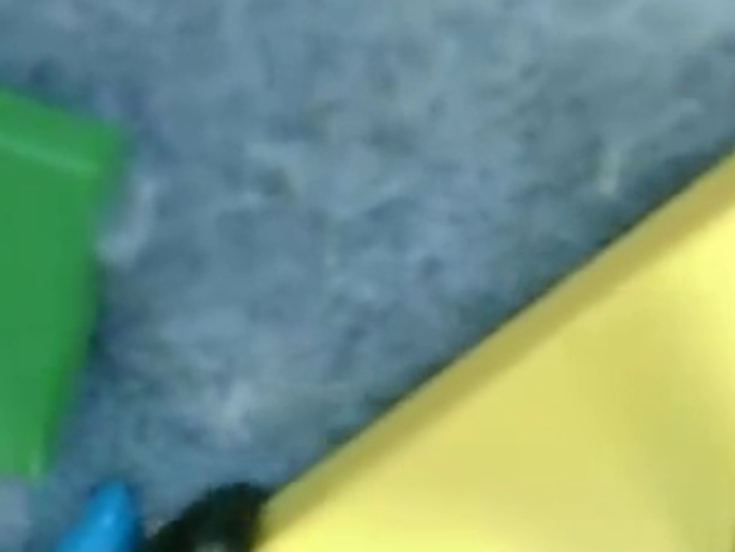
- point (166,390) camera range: 113 millimeters
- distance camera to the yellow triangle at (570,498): 103 millimeters
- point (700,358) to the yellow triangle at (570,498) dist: 19 millimeters
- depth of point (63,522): 122 millimeters
